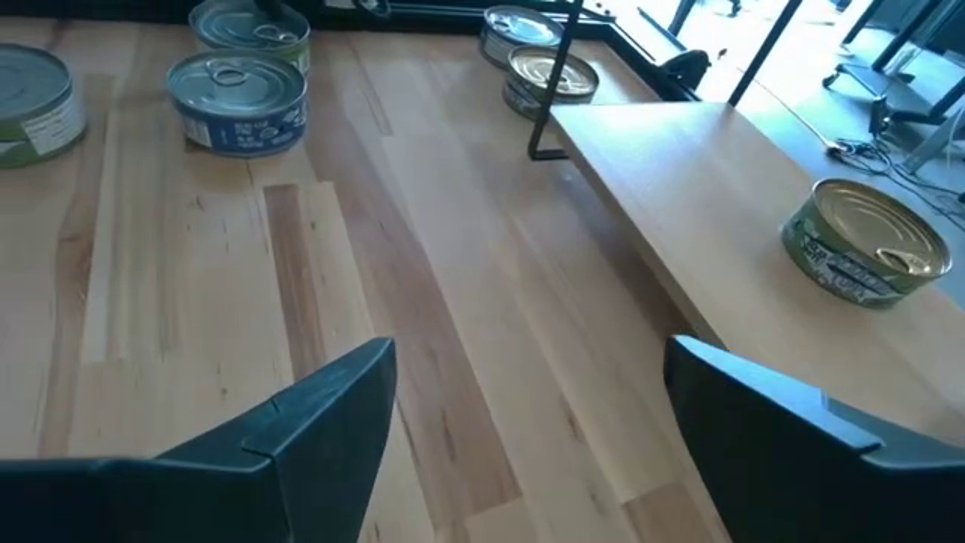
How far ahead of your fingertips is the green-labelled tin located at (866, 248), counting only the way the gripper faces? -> approximately 17.8cm
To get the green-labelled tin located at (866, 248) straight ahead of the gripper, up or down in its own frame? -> down
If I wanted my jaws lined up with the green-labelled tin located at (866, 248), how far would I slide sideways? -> 21.0cm to the right
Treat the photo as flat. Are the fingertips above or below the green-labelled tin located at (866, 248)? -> below
